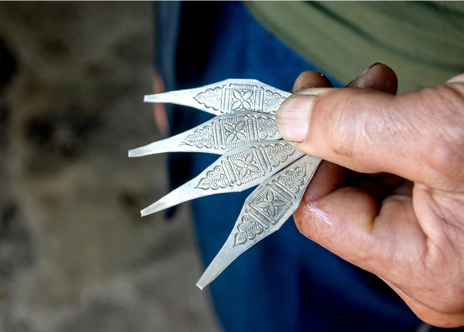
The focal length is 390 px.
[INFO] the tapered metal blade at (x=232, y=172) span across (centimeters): 1.3
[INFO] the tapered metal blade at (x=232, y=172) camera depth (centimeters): 12.7
